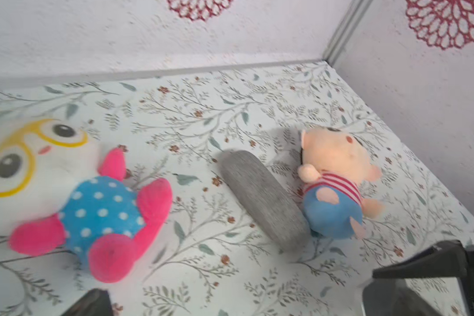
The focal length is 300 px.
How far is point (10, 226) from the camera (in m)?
0.259
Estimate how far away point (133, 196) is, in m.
0.311
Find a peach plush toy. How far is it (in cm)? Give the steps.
Pixel: (335, 168)
Opposite edges: (338, 130), (342, 238)
Apparent size = √((342 − 338)² + (238 − 130)²) = 108 px
Actual size ≈ 15.3 cm
Depth = focal length × actual size / apparent size = 300 × 15.3 / 108 = 42.5 cm
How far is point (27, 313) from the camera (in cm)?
26.6
